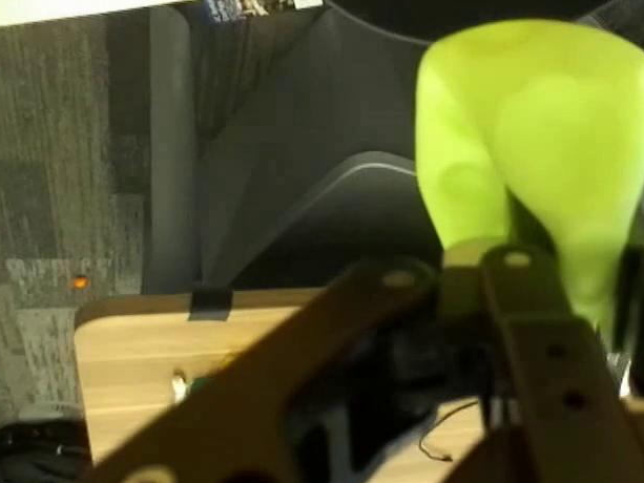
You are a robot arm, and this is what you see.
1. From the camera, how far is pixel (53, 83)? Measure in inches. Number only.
52.1
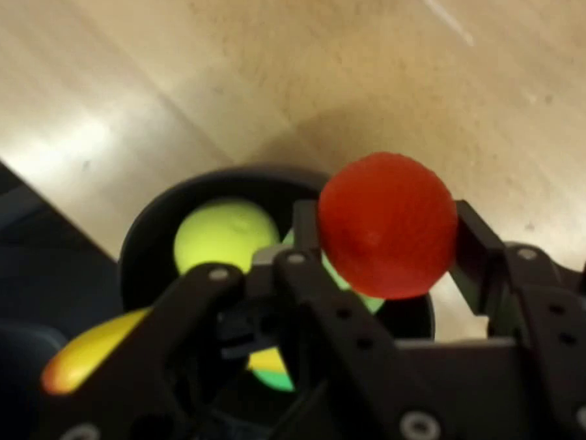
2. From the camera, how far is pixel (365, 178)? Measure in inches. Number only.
6.1
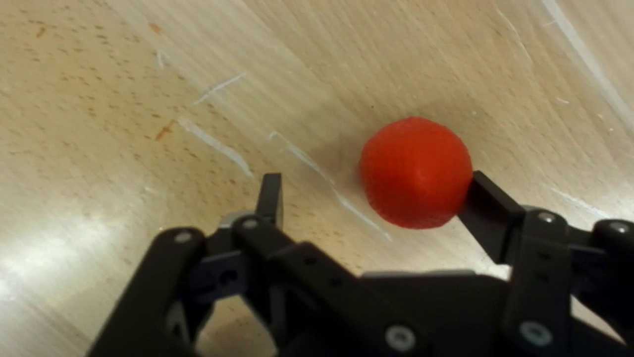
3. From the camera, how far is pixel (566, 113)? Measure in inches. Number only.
6.7
